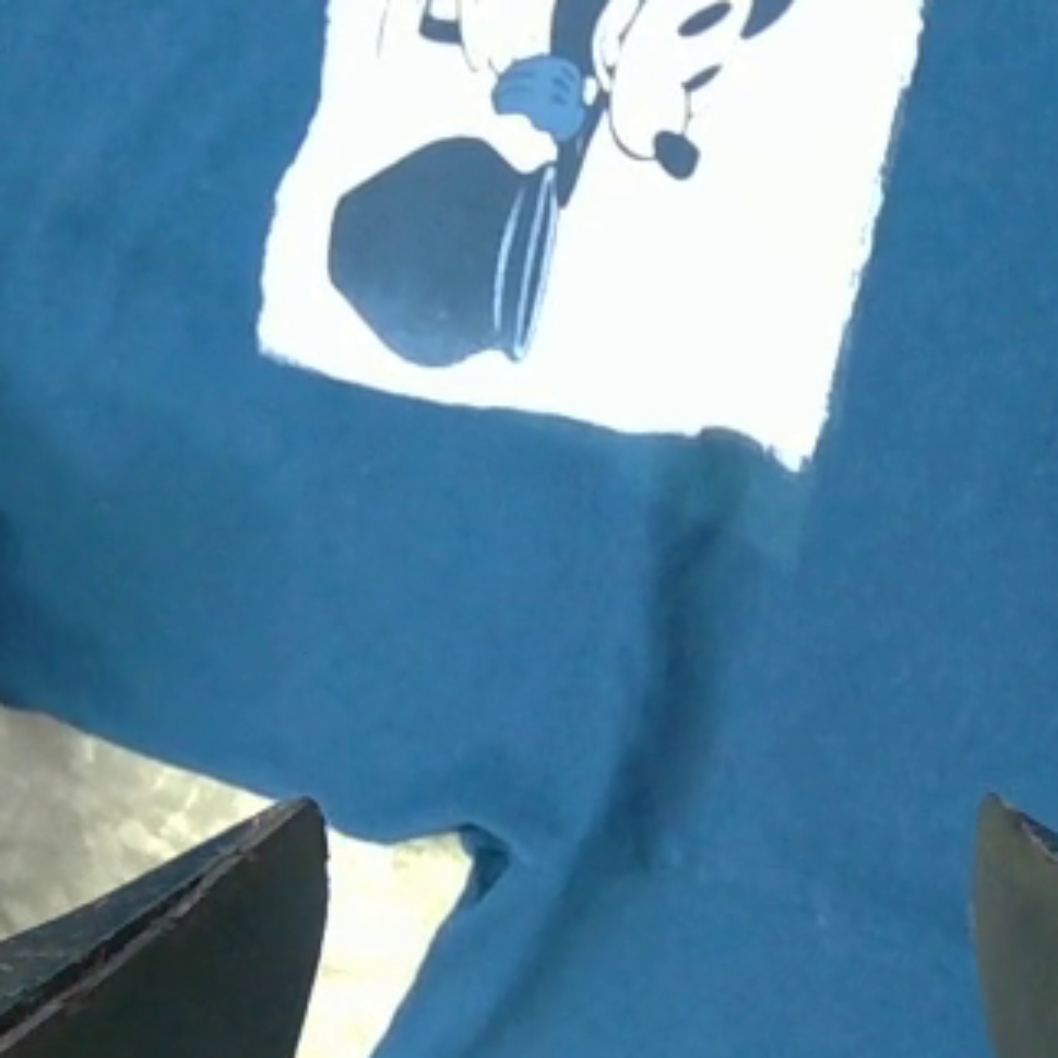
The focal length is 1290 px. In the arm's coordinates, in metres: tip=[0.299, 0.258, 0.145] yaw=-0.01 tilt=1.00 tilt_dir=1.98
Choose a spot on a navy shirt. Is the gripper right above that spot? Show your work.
Navy shirt: at (673, 394)
Spot straight below the gripper: (1008, 768)
Gap right in the image ≈ -0.078 m
Gap up in the image ≈ 0.083 m
Image right, in the arm's axes = (cos(yaw), sin(yaw)) = (cos(-0.01), sin(-0.01)) = (1.000, -0.010)
Image up, in the arm's axes = (-sin(yaw), cos(yaw)) = (0.010, 1.000)
Move = gap right · image right + gap up · image up = -0.078 · (1.000, -0.010) + 0.083 · (0.010, 1.000) = (-0.077, 0.084) m
Goal = tip + move = (0.299, 0.258) + (-0.077, 0.084) = (0.222, 0.342) m
Distance to move = √((-0.077)² + 0.084²) = 0.114 m
Lined up (within 0.02 m)? 0.114 ≥ 0.02, so no
